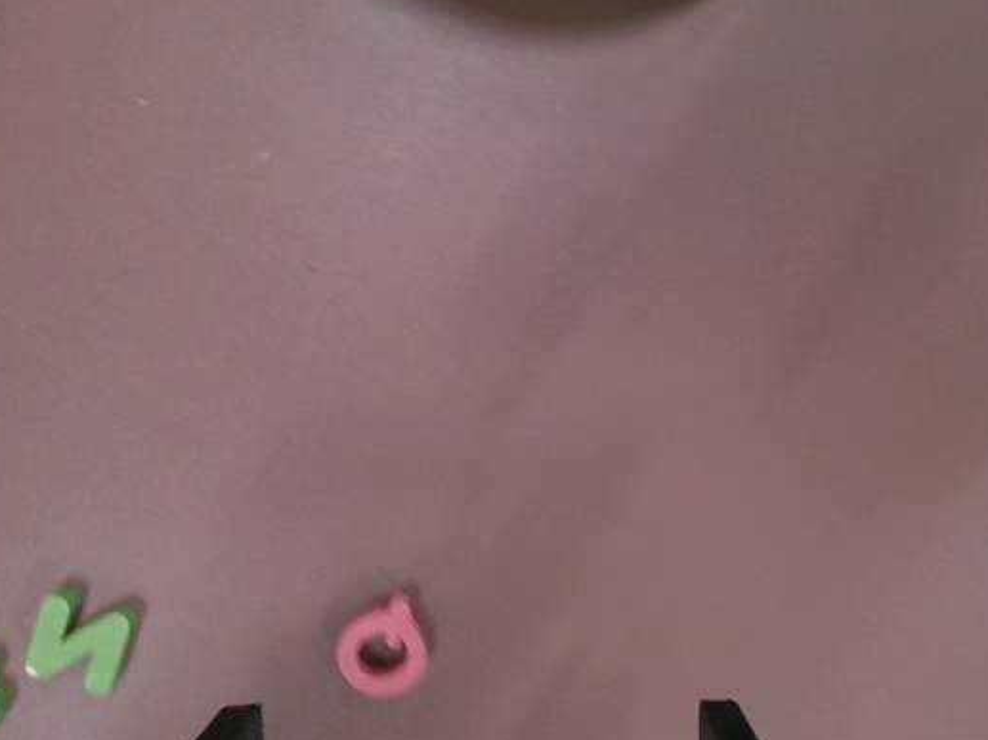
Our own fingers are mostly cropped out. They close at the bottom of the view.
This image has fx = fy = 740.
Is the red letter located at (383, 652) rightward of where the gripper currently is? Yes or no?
no
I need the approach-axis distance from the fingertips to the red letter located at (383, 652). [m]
0.110 meters
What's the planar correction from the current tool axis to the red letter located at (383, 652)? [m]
left by 0.043 meters, then down by 0.030 meters
